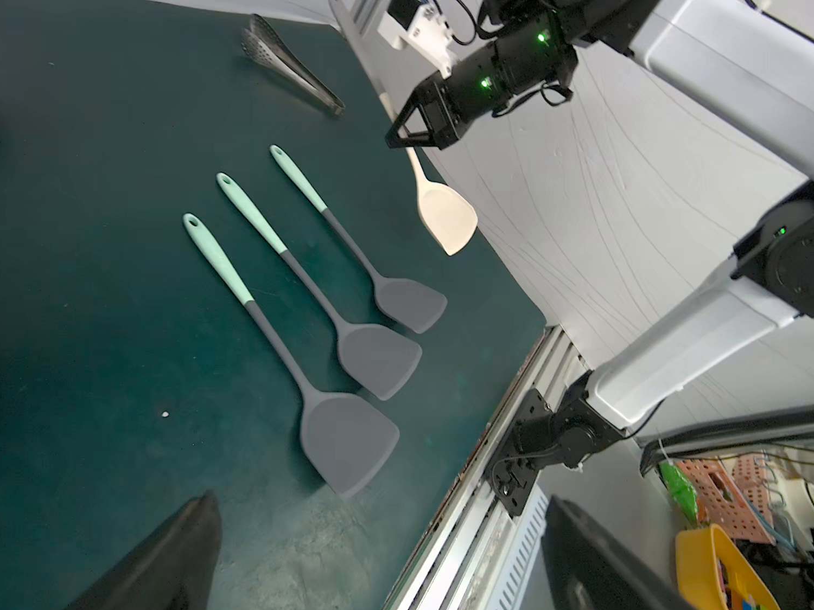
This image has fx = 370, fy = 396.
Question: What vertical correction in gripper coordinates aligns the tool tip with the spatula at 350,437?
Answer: 18.5 cm down

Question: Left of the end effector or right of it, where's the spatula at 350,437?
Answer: left

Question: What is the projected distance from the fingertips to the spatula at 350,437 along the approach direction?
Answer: around 21.7 cm

